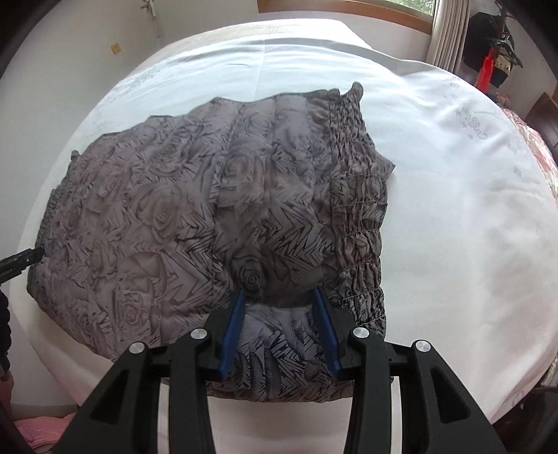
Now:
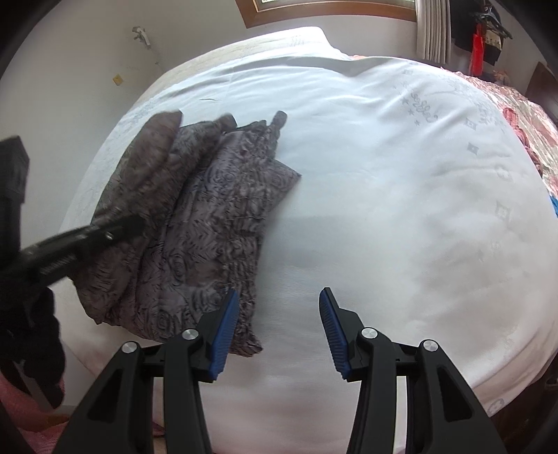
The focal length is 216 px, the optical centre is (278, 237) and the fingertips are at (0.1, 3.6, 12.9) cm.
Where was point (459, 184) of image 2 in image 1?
[511, 202]
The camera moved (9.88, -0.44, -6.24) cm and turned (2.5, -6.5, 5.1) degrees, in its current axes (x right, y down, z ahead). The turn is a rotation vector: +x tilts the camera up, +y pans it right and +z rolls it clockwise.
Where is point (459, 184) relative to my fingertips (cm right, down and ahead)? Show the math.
Same point in image 1: (511, 202)
Lens distortion: too large to triangulate
Depth by eye ≈ 18.1 cm
Right of the camera ≈ 21.5 cm
Down from the camera ≈ -6.2 cm
From the fingertips = (right, down, depth) − fingertips = (21.5, -6.2, 18.1) − (0.1, 3.6, 12.9) = (21.4, -9.8, 5.2) cm
Between the fingers? no
